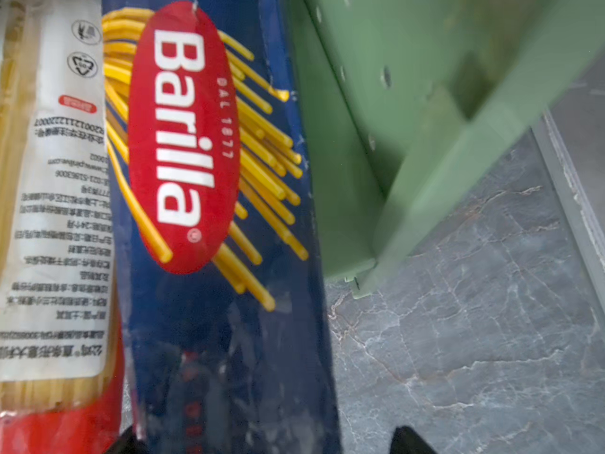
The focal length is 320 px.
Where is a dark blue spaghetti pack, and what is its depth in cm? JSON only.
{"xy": [218, 260], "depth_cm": 8.4}
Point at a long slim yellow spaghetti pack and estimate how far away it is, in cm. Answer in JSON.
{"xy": [4, 374], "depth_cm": 10.2}
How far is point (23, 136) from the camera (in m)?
0.122
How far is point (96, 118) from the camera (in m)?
0.128
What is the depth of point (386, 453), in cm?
21.4
